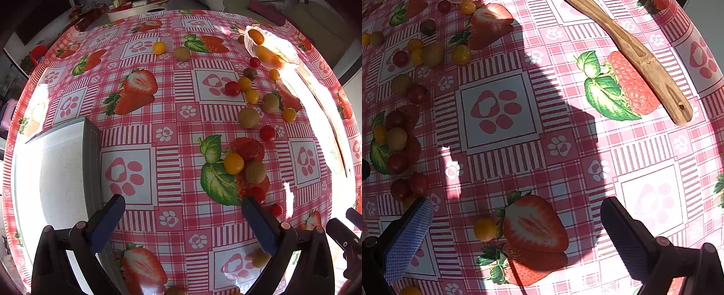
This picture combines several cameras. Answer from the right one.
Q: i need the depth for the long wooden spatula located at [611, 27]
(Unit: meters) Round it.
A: 0.19 meters
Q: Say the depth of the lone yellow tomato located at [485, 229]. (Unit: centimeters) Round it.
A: 15 centimeters
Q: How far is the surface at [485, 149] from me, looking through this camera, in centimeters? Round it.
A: 17 centimeters
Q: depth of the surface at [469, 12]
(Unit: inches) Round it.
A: 8 inches
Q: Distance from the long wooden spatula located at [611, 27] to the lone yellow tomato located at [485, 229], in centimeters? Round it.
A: 24 centimeters
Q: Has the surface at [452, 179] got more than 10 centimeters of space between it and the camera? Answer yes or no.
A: Yes
